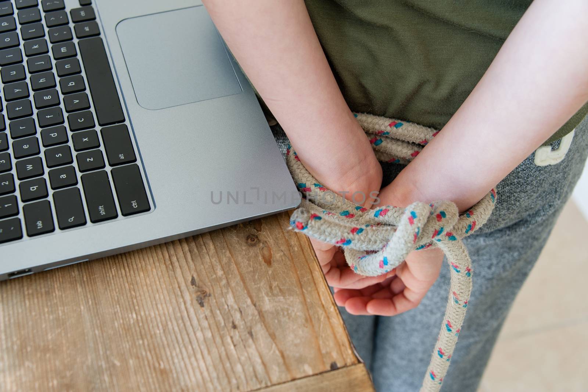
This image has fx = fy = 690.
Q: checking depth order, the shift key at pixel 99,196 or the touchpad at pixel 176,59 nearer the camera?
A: It looks like the shift key is nearer.
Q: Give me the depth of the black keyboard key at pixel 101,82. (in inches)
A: Its depth is about 22.9 in.
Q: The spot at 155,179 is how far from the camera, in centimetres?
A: Approximately 53.0 cm.
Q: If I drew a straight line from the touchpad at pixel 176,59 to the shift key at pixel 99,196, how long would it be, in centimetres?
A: My estimate is 15.8 cm.
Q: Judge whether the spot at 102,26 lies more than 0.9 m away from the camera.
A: no
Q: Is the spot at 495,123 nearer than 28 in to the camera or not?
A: yes
